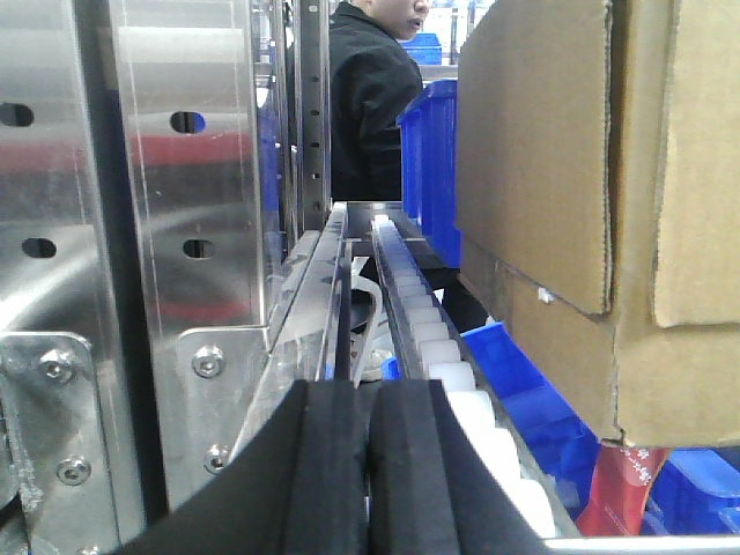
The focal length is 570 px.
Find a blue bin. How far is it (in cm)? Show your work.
Location: (428, 121)
Edges: (426, 87), (430, 243)
Span in the image = sqrt((430 - 426)**2 + (243 - 87)**2) = 156 px
True span ~ 16.7 cm
Depth = focal length * true span / span in the image = 570 * 16.7 / 156 = 61.0 cm
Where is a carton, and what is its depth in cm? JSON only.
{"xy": [599, 109], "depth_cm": 20.5}
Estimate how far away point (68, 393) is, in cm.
24.6
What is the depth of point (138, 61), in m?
0.21
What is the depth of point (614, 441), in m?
0.22
